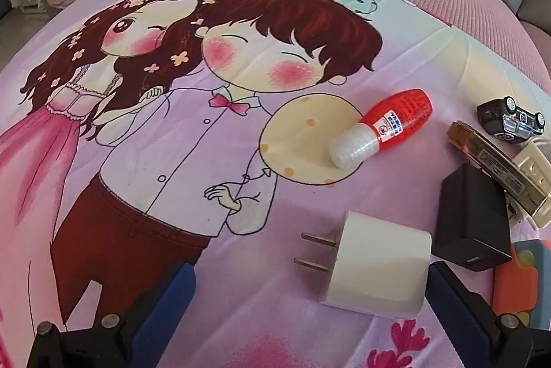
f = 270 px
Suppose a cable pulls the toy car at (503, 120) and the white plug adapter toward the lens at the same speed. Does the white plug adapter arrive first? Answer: yes
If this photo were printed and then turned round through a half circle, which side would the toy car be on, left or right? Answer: left
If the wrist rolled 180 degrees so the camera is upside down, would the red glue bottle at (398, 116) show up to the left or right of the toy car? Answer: right
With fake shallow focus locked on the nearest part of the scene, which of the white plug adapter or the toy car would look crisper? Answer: the white plug adapter
